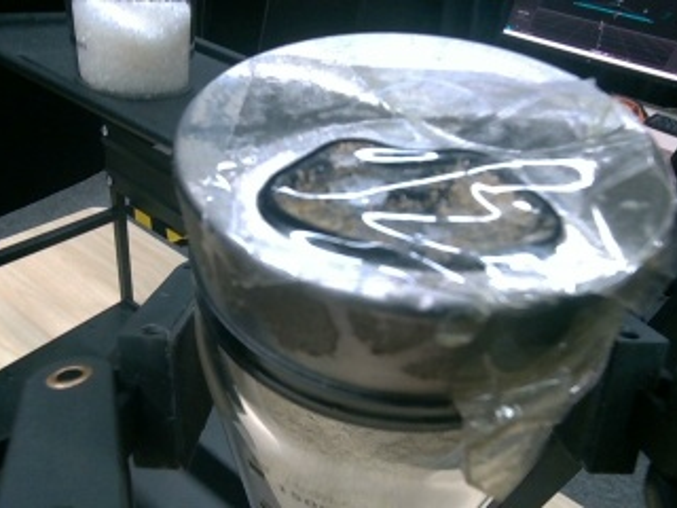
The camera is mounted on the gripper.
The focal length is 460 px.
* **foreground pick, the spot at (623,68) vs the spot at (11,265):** the spot at (11,265)
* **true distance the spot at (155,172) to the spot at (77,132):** 4.3 feet
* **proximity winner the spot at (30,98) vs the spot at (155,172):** the spot at (155,172)
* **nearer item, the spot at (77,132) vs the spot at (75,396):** the spot at (75,396)
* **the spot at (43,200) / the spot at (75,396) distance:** 5.3 feet
